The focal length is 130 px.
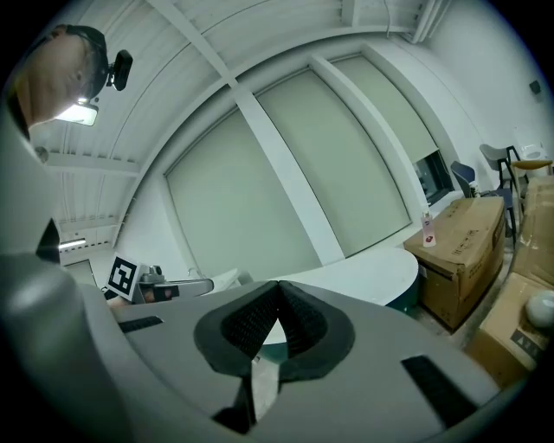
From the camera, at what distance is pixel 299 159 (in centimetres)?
125.7

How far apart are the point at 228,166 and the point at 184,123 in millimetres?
961

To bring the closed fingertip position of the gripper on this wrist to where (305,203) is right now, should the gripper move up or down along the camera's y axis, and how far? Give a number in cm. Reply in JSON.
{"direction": "up", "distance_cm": 17.2}

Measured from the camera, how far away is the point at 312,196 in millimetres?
1087

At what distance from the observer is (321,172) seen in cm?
122.1

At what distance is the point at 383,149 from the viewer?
0.984m

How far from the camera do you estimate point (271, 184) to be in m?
1.341

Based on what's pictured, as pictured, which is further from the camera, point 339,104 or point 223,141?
point 223,141

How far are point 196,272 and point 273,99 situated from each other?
235.2 centimetres

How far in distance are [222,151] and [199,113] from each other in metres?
0.638

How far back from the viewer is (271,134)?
44.26 inches

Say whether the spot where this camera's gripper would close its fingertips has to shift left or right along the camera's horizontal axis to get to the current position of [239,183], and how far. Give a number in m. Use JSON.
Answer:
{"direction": "left", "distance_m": 0.412}

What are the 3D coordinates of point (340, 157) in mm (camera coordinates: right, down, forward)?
(642, -596, 1161)

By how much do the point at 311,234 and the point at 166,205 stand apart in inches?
79.79

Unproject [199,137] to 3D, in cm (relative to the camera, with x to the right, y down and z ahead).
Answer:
(-105.8, -110.9, 148.0)

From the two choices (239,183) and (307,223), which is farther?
(239,183)

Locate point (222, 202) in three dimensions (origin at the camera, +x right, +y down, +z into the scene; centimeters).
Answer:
(-64.0, -18.6, 149.2)

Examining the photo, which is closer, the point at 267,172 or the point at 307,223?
the point at 307,223

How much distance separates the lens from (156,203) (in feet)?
5.286

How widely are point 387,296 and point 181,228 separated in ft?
7.682

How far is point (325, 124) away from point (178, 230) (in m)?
2.323

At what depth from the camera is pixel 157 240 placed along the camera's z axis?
167.7cm

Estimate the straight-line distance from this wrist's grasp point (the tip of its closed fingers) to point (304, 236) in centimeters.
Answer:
124.5

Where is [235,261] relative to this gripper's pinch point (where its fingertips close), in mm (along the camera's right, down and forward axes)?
(-492, 493, 1417)

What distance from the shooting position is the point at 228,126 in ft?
4.585
